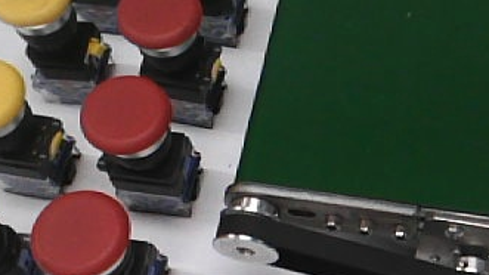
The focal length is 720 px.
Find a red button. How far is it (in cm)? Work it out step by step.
Location: (81, 229)
Endpoints: (31, 235), (129, 235)
Apparent size = 129 − 31 = 98 px
True size ≈ 3.8 cm
Distance = focal length × true size / apparent size = 720 × 3.8 / 98 = 27.9 cm
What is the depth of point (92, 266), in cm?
28.0
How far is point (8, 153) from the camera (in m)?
0.342
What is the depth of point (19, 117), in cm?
32.0
